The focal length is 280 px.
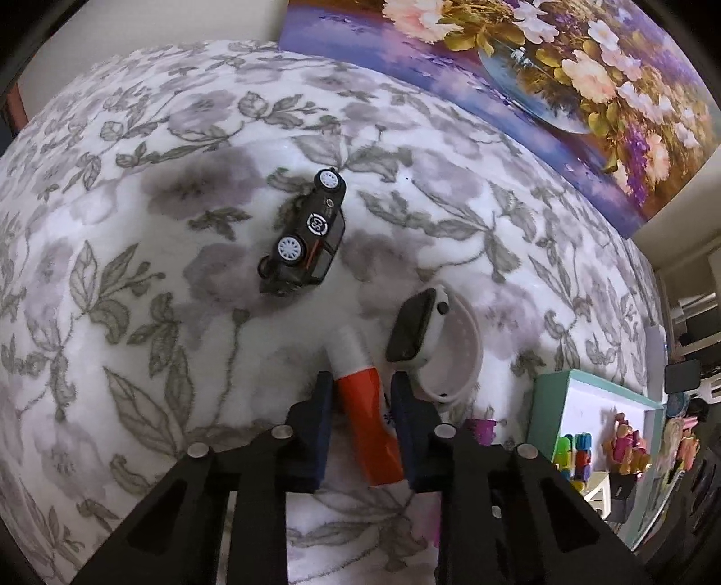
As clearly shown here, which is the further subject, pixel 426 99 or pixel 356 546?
pixel 426 99

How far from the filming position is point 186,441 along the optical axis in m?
0.102

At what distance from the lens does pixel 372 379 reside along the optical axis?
111 millimetres

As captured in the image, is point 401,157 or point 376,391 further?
point 401,157

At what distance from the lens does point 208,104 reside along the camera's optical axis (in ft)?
0.540

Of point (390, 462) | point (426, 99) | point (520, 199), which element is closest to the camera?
point (390, 462)

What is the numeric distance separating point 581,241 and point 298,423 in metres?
0.322

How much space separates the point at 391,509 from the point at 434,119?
314 millimetres

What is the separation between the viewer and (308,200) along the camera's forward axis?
0.400 feet

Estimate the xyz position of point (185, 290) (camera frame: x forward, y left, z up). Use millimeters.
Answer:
(123, 90, 10)

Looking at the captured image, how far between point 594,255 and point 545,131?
0.162m

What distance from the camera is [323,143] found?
155 mm

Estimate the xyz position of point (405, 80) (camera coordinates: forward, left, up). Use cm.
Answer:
(23.6, -5.4, 26.6)

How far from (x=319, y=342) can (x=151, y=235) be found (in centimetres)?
11.9

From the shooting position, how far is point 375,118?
19.6 centimetres

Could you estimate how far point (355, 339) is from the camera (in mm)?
120

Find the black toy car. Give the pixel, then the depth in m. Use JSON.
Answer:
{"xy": [307, 236], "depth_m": 0.115}

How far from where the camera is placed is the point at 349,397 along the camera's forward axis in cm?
11.0
